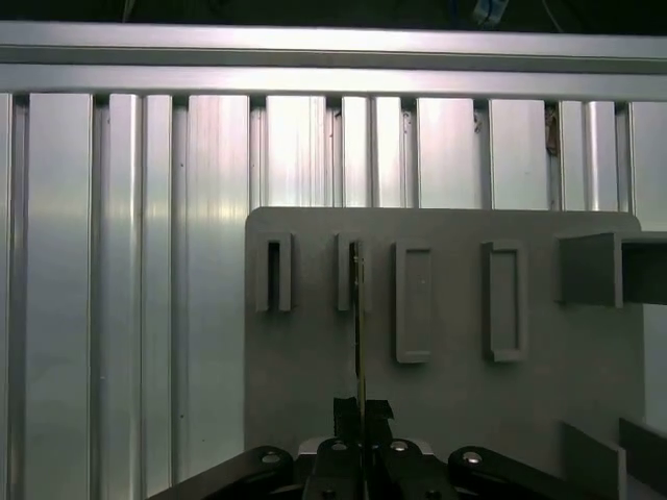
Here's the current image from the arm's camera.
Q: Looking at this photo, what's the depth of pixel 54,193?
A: approximately 0.21 meters
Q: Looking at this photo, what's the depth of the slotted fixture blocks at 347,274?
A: approximately 0.19 meters
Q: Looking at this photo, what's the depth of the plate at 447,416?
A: approximately 0.21 meters
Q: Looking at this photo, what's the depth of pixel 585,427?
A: approximately 0.21 meters
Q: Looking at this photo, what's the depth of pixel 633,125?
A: approximately 0.23 meters
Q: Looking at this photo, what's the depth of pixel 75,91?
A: approximately 0.21 meters
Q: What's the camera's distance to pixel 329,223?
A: approximately 0.21 meters
